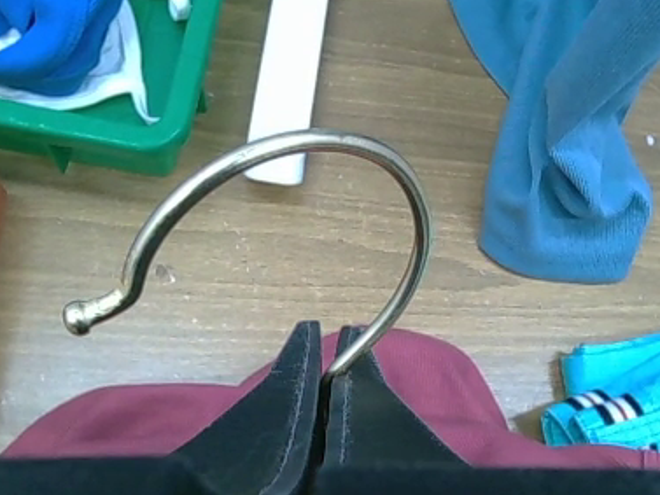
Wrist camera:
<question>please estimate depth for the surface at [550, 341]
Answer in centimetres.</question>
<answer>34.4 cm</answer>
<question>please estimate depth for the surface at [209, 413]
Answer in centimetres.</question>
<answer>28.9 cm</answer>
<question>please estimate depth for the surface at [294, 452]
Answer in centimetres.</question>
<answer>8.1 cm</answer>
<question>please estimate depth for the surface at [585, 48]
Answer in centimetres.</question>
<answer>26.5 cm</answer>
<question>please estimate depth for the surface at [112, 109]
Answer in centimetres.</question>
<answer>36.0 cm</answer>
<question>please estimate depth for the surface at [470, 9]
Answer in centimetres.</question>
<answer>40.1 cm</answer>
